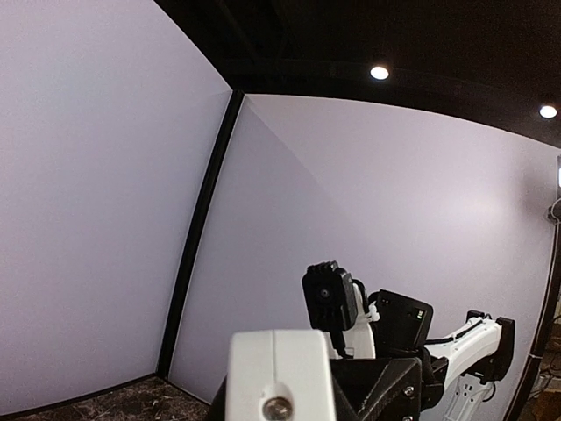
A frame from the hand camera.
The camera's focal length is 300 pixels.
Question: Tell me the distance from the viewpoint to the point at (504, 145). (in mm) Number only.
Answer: 629

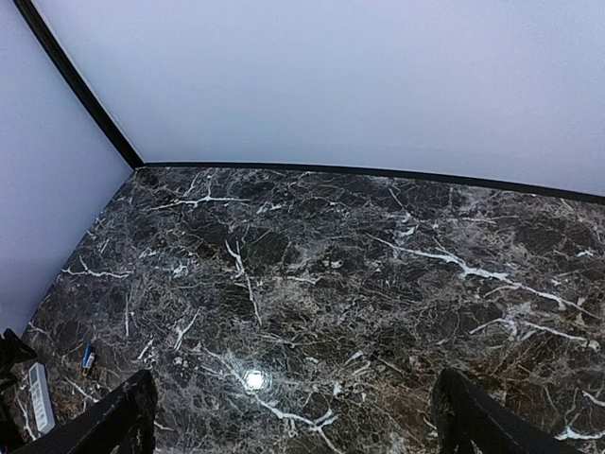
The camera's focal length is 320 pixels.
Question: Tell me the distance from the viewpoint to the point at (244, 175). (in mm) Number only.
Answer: 617

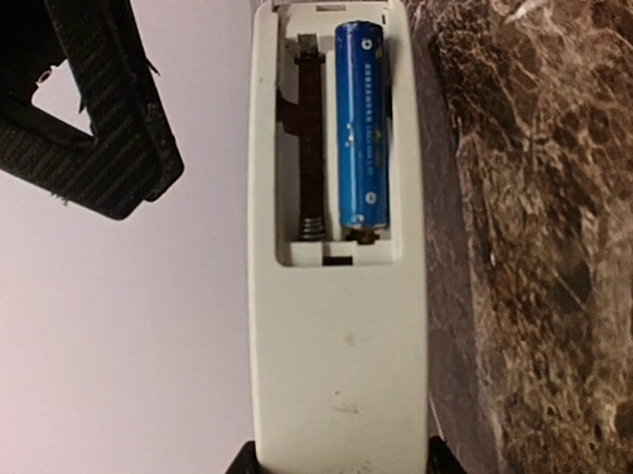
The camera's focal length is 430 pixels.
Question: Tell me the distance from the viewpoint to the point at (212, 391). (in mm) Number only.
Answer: 572

